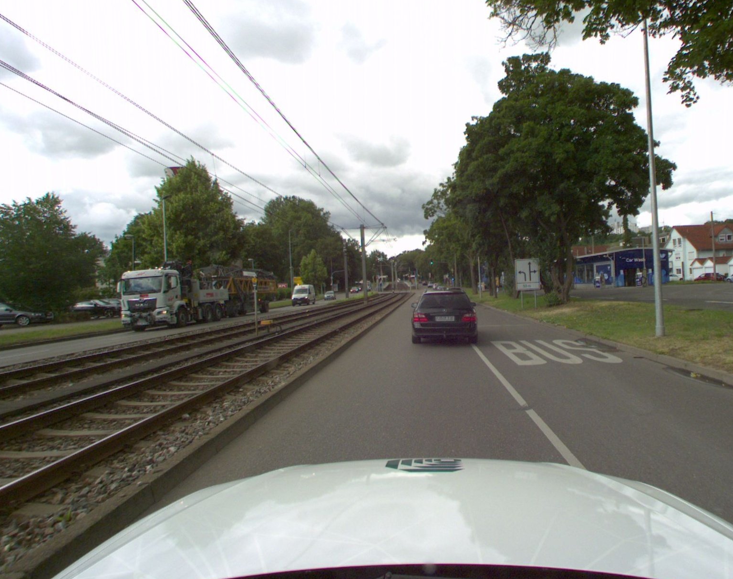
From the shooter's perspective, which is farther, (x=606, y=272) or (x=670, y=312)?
(x=606, y=272)

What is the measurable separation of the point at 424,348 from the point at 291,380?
4.90 m

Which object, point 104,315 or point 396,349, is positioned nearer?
point 396,349

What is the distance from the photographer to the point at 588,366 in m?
8.32

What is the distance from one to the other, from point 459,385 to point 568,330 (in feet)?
28.4

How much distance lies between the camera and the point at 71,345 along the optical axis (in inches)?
736

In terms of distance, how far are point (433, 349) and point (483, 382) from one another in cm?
398

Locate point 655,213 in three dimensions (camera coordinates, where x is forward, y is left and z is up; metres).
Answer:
(10.16, -6.82, 1.76)

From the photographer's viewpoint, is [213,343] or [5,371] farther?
[213,343]

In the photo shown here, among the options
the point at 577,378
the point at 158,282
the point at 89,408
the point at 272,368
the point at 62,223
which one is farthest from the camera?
the point at 62,223

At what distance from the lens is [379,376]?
8.22 meters

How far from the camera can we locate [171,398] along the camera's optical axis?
7.14m

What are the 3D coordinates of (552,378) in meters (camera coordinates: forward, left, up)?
(7.36, -3.11, -1.45)

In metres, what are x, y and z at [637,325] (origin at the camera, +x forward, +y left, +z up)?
(12.22, -7.64, -1.02)

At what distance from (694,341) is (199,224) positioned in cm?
3376

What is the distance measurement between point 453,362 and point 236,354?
512cm

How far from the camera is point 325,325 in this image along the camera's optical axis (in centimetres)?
1980

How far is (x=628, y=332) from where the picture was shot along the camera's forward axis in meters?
11.3

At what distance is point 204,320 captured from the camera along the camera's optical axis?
2861cm

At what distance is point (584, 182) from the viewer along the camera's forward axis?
19.5 meters

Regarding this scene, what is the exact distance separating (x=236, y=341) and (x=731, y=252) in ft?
292

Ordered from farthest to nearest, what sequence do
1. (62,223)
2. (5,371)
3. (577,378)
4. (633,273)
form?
(633,273)
(62,223)
(5,371)
(577,378)

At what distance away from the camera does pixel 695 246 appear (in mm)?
73777
